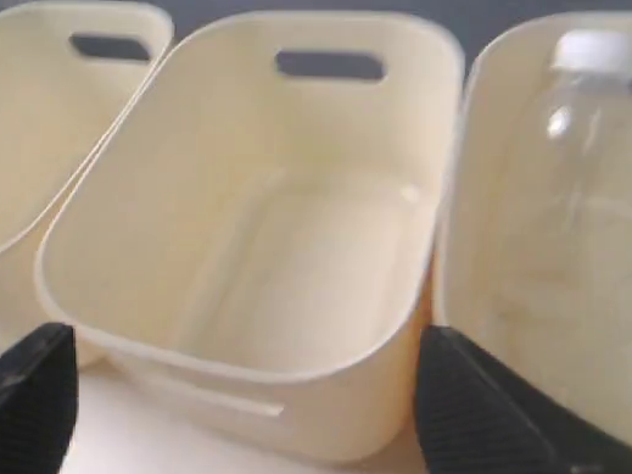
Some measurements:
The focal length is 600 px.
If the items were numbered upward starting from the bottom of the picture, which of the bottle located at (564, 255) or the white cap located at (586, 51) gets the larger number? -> the white cap
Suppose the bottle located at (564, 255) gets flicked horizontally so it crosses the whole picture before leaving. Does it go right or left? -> left
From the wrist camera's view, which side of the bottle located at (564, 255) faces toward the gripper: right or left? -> left
